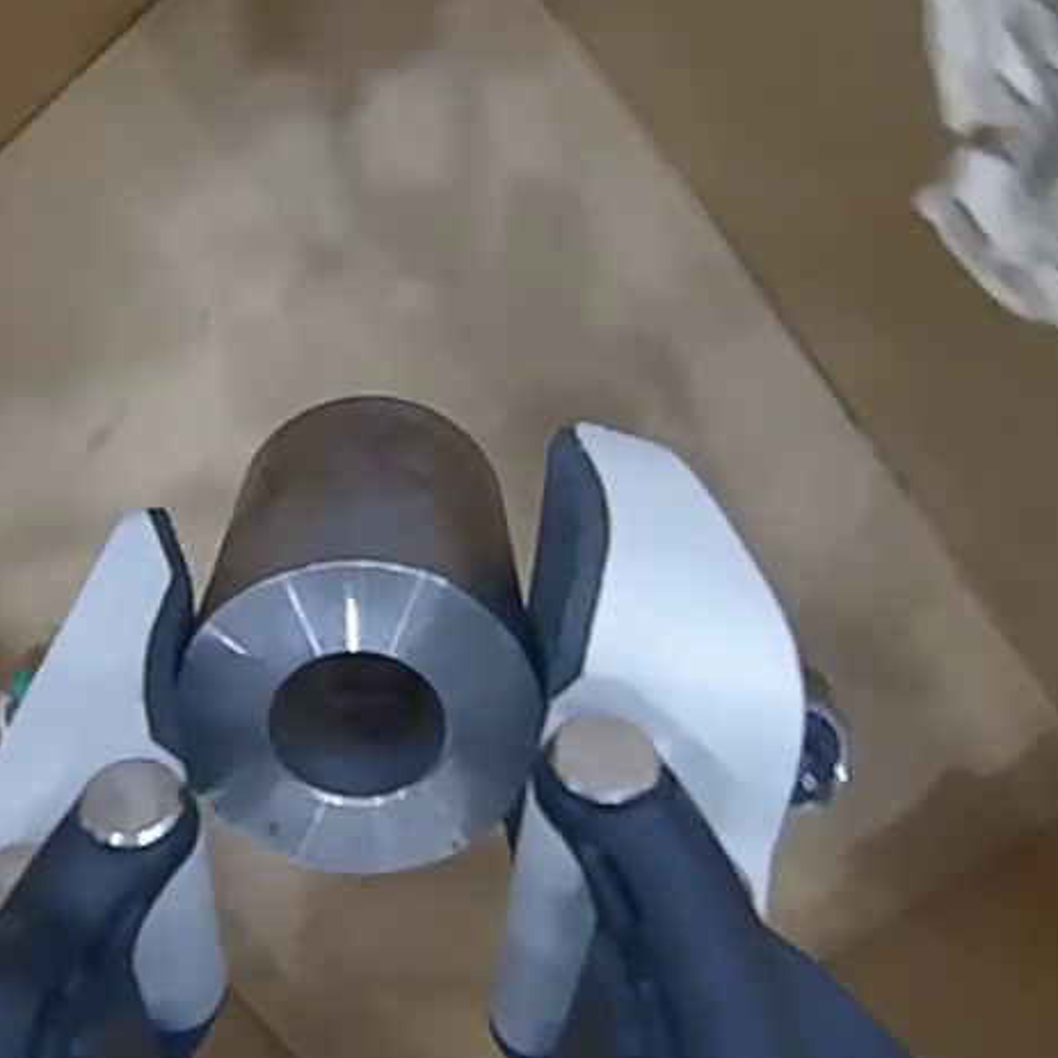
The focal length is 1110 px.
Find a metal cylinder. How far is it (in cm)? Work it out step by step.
Position in the image: (357, 675)
Edge pixels: (193, 635), (531, 635)
Span in the image = 531 - 193 = 338 px
Physical span ≈ 3.2 cm
Distance = focal length * physical span / span in the image = 1110 * 3.2 / 338 = 10.5 cm
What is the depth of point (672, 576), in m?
0.099
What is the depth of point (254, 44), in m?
0.245
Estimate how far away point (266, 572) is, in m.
0.106
